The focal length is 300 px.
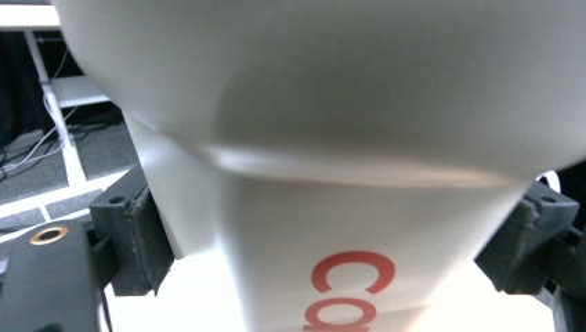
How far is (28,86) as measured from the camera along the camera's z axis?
155.6cm

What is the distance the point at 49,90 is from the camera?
155.9 centimetres

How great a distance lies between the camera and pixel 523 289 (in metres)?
0.084

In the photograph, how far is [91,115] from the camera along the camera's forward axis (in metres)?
1.990

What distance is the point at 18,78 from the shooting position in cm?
150.7

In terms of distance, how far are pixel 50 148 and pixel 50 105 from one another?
27.5cm

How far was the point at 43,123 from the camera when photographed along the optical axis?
1.698 meters

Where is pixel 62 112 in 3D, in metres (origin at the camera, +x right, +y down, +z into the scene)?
(-1.357, -0.315, 1.752)

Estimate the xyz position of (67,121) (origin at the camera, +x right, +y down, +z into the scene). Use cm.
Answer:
(-138.7, -27.8, 182.4)

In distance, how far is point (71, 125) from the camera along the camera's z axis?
6.128 ft

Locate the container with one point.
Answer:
[360, 181]

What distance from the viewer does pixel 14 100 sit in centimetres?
154.0

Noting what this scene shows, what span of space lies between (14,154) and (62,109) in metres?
0.336
